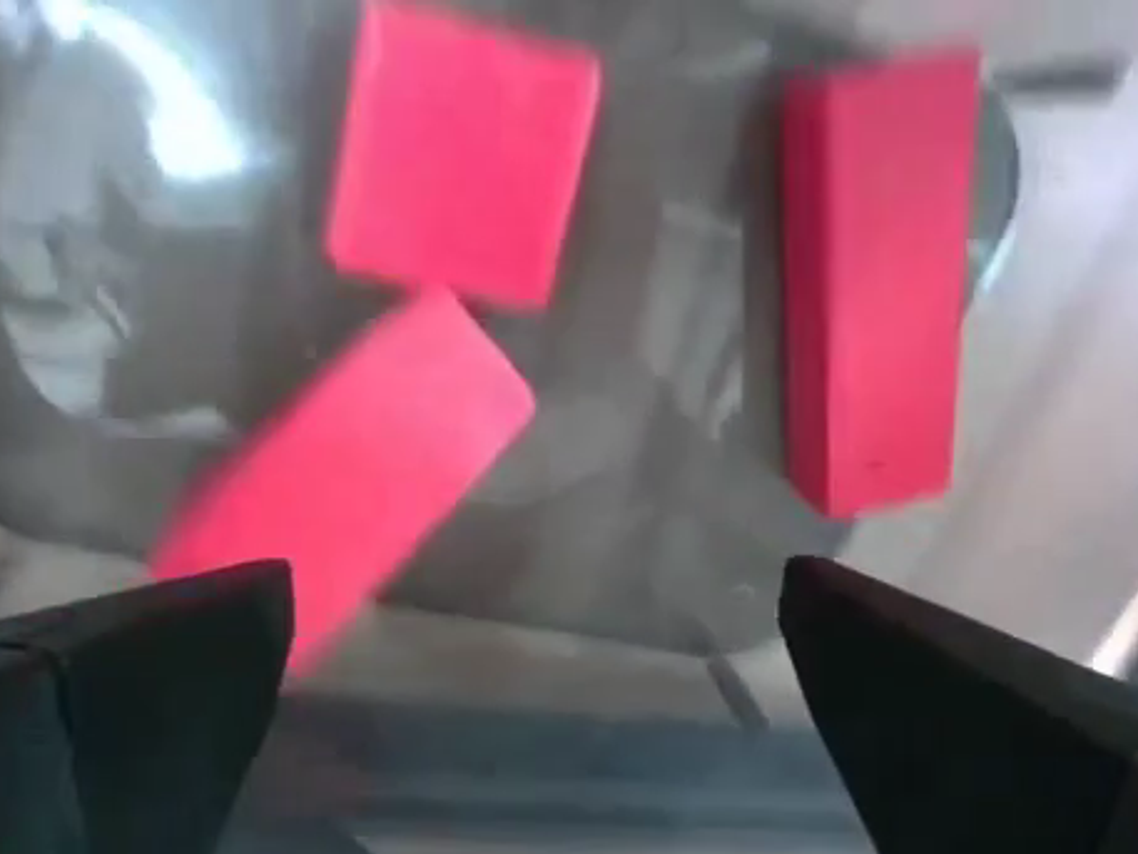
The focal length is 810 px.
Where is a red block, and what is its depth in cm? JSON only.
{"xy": [474, 98], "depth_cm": 10.1}
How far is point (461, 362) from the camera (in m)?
0.118
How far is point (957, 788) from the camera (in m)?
0.074
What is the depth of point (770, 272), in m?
0.141
